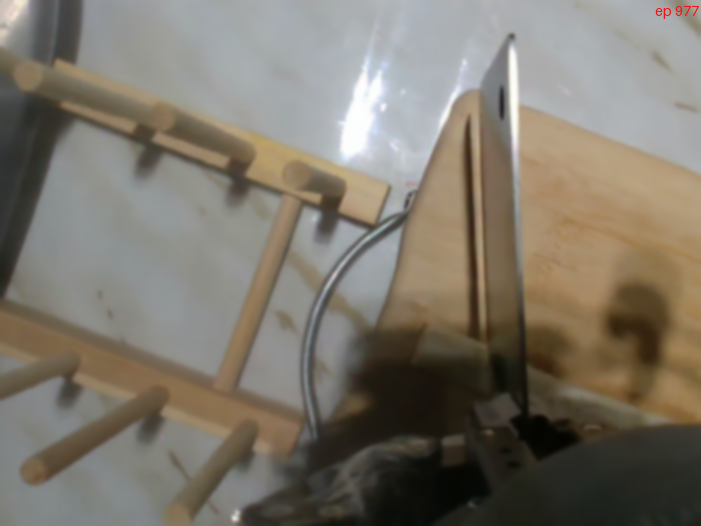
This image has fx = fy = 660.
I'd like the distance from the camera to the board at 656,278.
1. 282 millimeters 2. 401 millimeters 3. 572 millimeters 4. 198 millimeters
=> 1. 282 millimeters
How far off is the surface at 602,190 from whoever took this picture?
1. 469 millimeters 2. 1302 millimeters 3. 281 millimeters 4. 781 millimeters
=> 3. 281 millimeters
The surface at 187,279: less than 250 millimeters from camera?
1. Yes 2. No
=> 2. No
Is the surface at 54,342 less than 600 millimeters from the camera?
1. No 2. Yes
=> 2. Yes
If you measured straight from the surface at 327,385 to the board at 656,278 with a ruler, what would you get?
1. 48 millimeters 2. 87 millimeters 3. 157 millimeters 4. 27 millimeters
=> 3. 157 millimeters
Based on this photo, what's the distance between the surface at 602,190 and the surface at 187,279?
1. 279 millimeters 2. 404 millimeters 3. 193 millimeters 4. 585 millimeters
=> 3. 193 millimeters
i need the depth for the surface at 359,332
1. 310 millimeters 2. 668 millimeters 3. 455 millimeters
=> 1. 310 millimeters
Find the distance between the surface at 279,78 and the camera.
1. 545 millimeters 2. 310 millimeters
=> 2. 310 millimeters
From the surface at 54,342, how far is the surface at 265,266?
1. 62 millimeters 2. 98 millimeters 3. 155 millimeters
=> 2. 98 millimeters
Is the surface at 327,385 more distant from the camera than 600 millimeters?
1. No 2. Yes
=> 1. No
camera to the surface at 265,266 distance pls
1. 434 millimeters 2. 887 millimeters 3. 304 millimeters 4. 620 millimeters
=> 3. 304 millimeters
